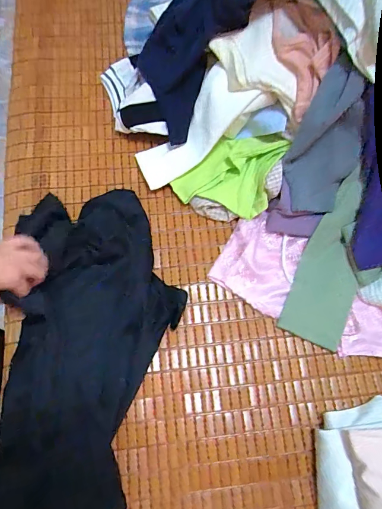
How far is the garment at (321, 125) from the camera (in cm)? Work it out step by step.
Edges: (361, 74), (293, 211)
Real span ≈ 23.2 cm
Span in pixels = sqrt((361 - 293)^2 + (211 - 74)^2) = 153 px
Focal length ≈ 370 px
Depth = focal length * real span / span in pixels = 370 * 23.2 / 153 = 56.1 cm
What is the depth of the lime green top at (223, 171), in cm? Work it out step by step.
Edges: (170, 186), (289, 142)
Real span ≈ 21.4 cm
Span in pixels = sqrt((289 - 170)^2 + (186 - 142)^2) = 127 px
Depth = focal length * real span / span in pixels = 370 * 21.4 / 127 = 62.3 cm
